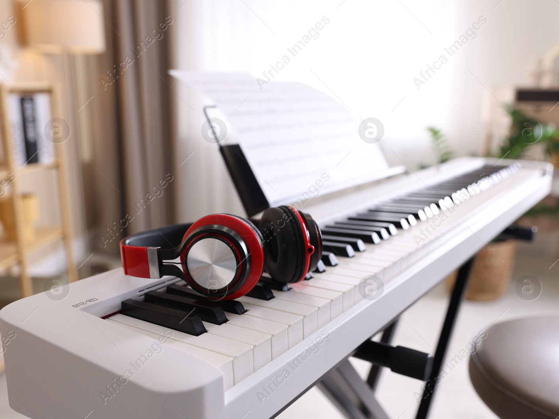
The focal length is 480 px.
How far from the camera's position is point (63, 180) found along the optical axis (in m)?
2.53

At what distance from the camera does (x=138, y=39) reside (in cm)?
318

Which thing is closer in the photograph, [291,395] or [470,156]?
[291,395]

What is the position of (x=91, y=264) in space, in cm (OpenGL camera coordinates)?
(-125, -37, -325)

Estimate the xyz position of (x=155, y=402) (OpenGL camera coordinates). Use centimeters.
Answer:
(-11, -17, -44)

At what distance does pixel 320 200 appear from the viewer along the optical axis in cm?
340

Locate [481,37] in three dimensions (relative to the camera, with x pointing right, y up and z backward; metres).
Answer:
(1.28, 1.10, -3.05)

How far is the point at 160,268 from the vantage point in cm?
61

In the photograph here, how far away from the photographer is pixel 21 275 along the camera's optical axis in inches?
82.3

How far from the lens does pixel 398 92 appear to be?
10.2 feet

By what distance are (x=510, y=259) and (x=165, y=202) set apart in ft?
7.41

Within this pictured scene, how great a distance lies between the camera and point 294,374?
56cm

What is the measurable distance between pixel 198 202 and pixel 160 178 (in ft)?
1.02

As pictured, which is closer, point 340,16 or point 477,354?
point 477,354

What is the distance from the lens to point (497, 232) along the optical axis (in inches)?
47.4

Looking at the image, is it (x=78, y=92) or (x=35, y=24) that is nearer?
(x=35, y=24)

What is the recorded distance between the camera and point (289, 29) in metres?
3.12

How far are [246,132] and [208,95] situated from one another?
96mm

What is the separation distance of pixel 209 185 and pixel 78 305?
2.90 m

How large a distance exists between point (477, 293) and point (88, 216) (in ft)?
8.72

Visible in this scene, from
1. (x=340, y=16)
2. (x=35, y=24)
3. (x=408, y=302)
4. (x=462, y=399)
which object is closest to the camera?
(x=408, y=302)

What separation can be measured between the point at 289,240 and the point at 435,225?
18.2 inches

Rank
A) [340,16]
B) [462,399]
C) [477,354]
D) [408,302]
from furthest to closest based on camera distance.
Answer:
[340,16] → [462,399] → [477,354] → [408,302]
